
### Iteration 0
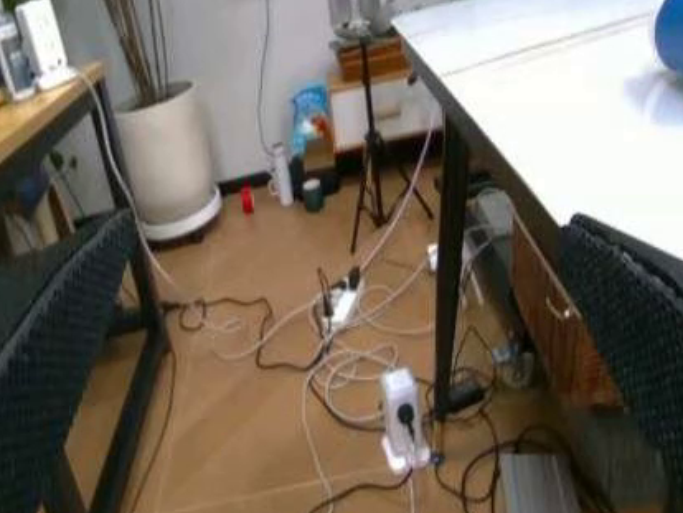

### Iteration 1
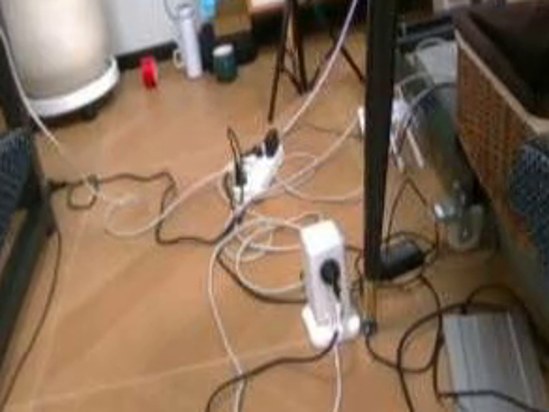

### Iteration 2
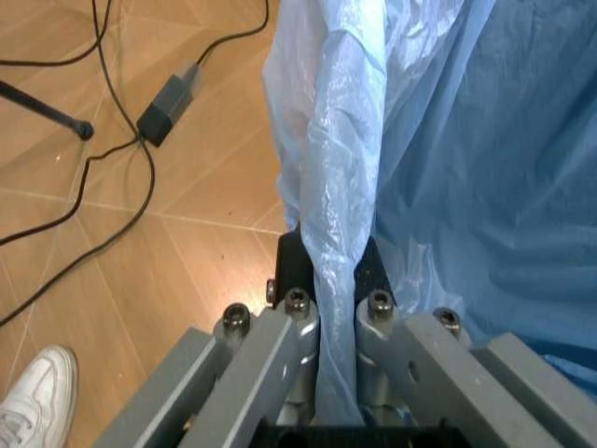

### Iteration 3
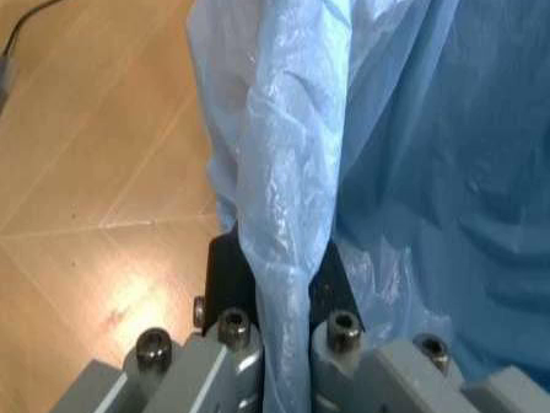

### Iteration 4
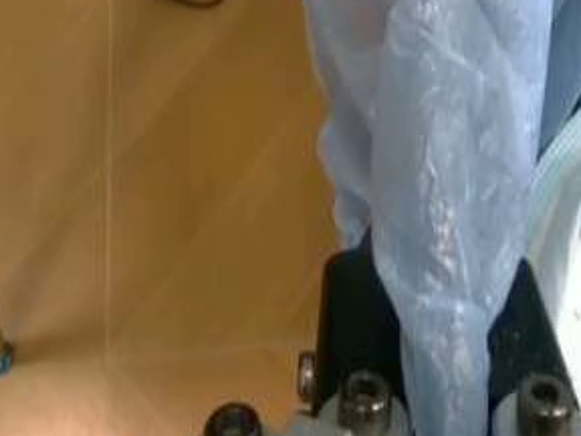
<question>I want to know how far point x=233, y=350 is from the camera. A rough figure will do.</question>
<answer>0.8 meters.</answer>
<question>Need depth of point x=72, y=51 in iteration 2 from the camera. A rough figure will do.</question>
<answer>0.7 meters.</answer>
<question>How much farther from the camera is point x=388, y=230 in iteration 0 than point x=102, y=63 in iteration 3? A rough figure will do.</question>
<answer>1.2 meters.</answer>
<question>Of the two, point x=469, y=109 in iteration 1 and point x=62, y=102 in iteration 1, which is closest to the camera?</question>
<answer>Point x=469, y=109 in iteration 1.</answer>
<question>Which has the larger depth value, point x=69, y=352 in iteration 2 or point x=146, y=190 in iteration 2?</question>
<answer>Point x=146, y=190 in iteration 2.</answer>
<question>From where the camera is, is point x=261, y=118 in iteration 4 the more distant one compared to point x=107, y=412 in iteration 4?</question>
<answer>Yes.</answer>
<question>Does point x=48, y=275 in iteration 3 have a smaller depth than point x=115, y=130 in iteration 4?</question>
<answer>Yes.</answer>
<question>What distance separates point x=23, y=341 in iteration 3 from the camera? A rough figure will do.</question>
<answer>0.7 meters.</answer>
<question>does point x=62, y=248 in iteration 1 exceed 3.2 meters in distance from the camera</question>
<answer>No.</answer>
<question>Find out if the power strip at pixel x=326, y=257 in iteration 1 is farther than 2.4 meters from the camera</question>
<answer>No.</answer>
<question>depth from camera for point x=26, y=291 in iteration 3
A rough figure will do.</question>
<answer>0.7 meters.</answer>
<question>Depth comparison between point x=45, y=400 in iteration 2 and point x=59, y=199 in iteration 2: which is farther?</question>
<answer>Point x=59, y=199 in iteration 2.</answer>
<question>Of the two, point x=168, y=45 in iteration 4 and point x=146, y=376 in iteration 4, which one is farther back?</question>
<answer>Point x=168, y=45 in iteration 4.</answer>
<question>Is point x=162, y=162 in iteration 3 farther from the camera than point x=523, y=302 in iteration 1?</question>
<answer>No.</answer>
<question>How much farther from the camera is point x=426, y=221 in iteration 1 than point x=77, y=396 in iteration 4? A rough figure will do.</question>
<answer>0.6 meters.</answer>
